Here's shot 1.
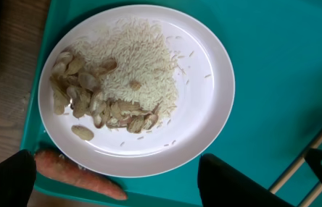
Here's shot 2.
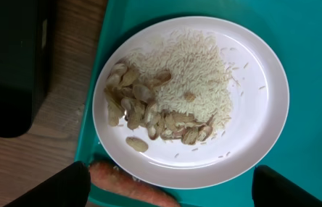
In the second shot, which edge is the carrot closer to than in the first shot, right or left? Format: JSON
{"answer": "right"}
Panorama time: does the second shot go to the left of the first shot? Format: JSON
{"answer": "yes"}
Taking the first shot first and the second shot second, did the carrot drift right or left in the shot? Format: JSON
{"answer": "right"}
